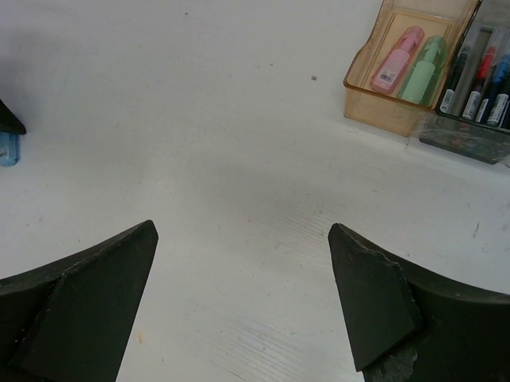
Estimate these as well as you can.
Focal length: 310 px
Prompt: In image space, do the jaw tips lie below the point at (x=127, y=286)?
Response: Nope.

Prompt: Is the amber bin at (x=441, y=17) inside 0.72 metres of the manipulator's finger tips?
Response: Yep.

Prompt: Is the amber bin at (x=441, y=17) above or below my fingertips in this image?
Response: Above.

